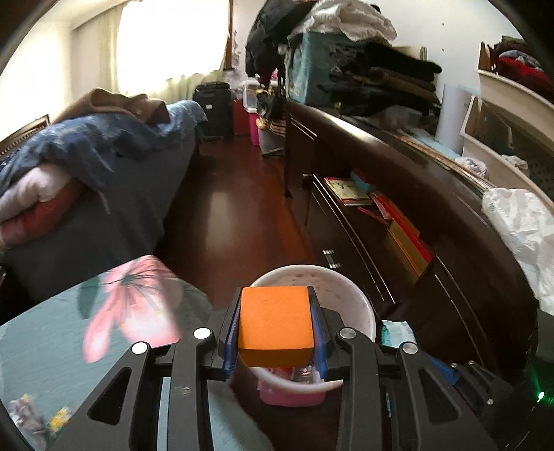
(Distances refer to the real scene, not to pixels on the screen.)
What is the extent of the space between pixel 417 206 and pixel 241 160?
71.74 inches

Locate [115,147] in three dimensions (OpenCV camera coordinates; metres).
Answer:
(-0.462, -0.265, 0.452)

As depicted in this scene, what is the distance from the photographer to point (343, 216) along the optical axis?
2.014 feet

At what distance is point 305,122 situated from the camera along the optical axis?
79.2 centimetres

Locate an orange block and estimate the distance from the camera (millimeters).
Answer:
[275,326], 89 millimeters

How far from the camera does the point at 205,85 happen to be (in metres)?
1.93

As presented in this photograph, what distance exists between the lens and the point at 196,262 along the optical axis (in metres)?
0.97

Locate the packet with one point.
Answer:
(396,332)

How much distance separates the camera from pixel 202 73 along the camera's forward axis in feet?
6.50

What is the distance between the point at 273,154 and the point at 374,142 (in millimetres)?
1602

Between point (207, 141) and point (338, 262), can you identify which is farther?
point (207, 141)

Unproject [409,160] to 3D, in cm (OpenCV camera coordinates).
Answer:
(23.6, -13.5, 29.4)

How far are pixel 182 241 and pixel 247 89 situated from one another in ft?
5.53

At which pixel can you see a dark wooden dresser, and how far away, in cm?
(433, 215), 26.0 cm

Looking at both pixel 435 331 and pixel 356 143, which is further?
pixel 356 143

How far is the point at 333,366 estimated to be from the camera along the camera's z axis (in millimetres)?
61

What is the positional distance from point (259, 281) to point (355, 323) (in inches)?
7.41

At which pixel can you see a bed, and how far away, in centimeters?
(104, 180), 35.6 centimeters

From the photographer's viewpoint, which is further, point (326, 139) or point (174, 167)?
point (174, 167)

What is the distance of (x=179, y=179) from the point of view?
46.03 inches

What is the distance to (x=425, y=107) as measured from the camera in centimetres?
40.2

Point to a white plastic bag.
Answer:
(519,229)

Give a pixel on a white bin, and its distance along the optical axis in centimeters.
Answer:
(363, 309), 32.0 centimeters
